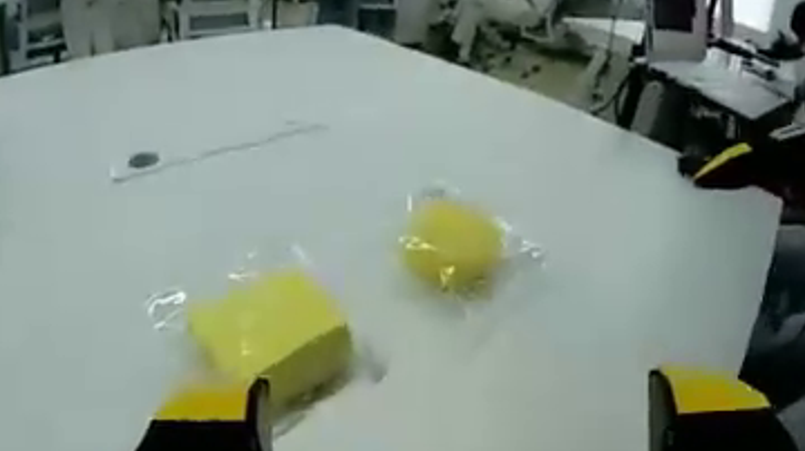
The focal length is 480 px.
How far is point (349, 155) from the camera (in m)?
0.57
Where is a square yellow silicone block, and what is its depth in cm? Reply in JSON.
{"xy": [280, 329], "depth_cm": 25.7}
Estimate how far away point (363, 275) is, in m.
0.38
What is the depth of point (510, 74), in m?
4.02
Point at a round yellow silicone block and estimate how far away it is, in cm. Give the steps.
Pixel: (455, 240)
Endpoints: (408, 227), (496, 265)
Size in pixels = √((496 − 408)² + (265 − 227)²) = 96 px
Physical size ≈ 7.9 cm
Distance = focal length × physical size / size in pixels = 480 × 7.9 / 96 = 39.5 cm
